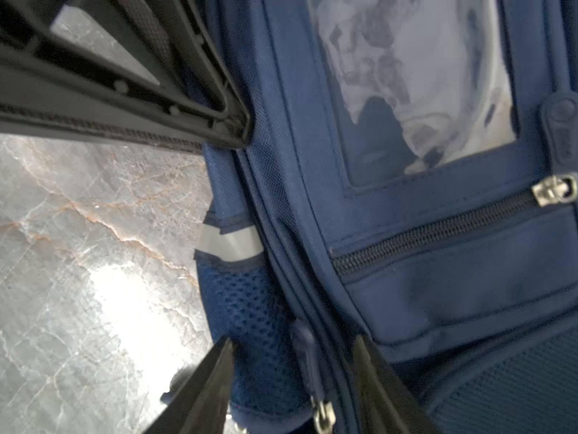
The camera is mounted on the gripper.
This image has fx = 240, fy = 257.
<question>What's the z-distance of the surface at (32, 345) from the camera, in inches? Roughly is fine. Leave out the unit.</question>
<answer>5</answer>
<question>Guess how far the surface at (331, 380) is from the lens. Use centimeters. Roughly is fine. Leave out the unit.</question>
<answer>11</answer>
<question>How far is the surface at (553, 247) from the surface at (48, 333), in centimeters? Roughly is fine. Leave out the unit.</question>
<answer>24</answer>
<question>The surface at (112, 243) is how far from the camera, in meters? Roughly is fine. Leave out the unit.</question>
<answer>0.12</answer>
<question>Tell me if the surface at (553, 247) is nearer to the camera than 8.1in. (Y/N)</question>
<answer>Y</answer>
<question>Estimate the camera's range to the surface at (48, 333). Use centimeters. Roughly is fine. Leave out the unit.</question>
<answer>12</answer>
